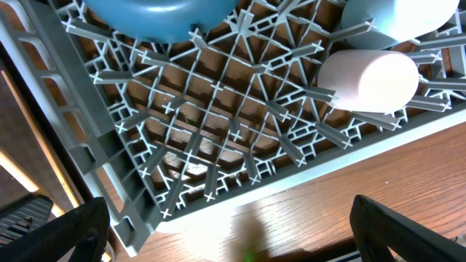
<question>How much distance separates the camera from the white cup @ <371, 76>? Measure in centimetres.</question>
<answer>21.8 centimetres</answer>
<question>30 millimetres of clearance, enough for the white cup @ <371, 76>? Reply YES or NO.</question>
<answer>NO</answer>
